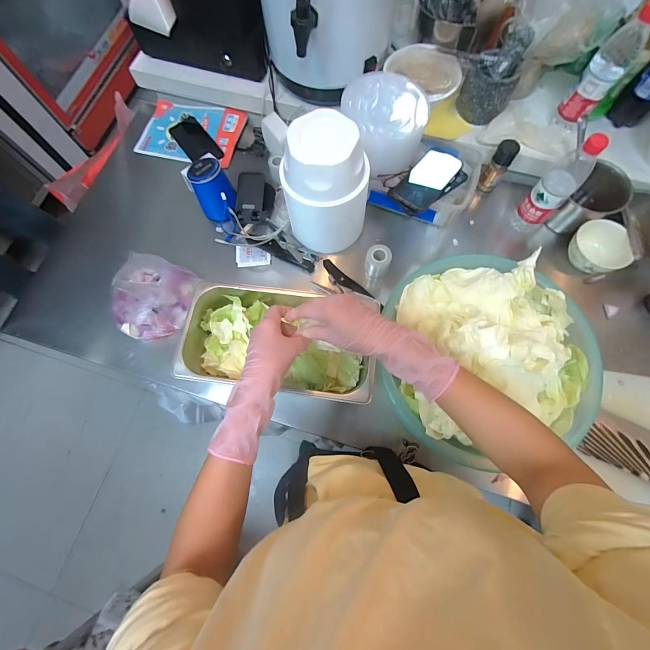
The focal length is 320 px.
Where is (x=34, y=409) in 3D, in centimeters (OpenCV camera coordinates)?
(-126.9, 36.8, 140.2)

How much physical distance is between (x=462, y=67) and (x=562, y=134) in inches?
10.94

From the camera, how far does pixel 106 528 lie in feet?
4.32

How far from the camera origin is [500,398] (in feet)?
1.11

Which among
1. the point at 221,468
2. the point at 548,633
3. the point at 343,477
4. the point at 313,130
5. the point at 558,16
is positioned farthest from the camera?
the point at 558,16

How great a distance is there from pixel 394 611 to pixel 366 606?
0.02 metres

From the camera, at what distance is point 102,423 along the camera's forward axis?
1369mm

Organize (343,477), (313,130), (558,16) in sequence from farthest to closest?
(558,16) → (313,130) → (343,477)

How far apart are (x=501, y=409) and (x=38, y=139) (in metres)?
2.24

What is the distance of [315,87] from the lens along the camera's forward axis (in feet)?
2.37

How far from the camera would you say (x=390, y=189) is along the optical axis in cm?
66.8

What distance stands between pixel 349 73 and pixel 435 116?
8.54 inches

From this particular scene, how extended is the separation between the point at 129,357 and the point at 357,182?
1.30m

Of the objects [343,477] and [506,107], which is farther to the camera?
[506,107]

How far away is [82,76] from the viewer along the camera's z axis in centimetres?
174.9

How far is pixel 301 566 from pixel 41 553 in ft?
5.53

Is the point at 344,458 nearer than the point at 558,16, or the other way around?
the point at 344,458

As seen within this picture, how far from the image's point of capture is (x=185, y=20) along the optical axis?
735 mm

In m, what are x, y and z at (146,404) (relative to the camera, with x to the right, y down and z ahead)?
(-0.771, 0.343, 1.383)

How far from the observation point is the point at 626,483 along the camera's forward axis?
56.3 centimetres

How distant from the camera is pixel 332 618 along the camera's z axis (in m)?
0.21

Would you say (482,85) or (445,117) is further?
(445,117)

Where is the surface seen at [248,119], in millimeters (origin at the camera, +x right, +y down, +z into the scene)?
(-213, -573, 894)
